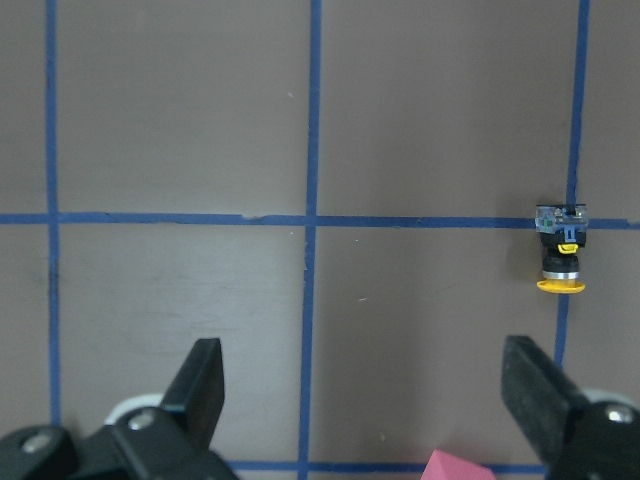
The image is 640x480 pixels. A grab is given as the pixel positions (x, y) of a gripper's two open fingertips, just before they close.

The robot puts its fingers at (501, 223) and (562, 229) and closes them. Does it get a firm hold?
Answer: No

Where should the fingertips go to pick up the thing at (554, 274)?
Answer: [[547, 295], [569, 197]]

